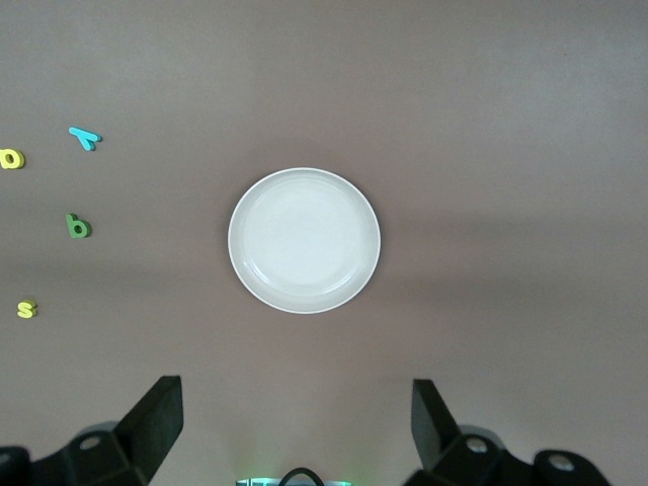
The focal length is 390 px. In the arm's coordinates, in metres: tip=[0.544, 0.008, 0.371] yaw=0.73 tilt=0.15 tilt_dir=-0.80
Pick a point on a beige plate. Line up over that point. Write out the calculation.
Beige plate: at (305, 240)
Where the gripper would land: (313, 217)
Error right in the image ≈ -0.012 m
Error up in the image ≈ -0.030 m
Image right, in the arm's axes = (cos(yaw), sin(yaw)) = (cos(0.73), sin(0.73)) = (0.745, 0.667)
Image up, in the arm's axes = (-sin(yaw), cos(yaw)) = (-0.667, 0.745)
Move = error right × image right + error up × image up = -0.012 × (0.745, 0.667) + (-0.030) × (-0.667, 0.745) = (0.011, -0.030) m
Target = tip + move = (0.544, 0.008) + (0.011, -0.030) = (0.555, -0.022) m
Distance to move = √(0.011² + (-0.030)²) = 0.032 m
Lined up before moving (within 0.02 m)? 0.032 ≥ 0.02, so no
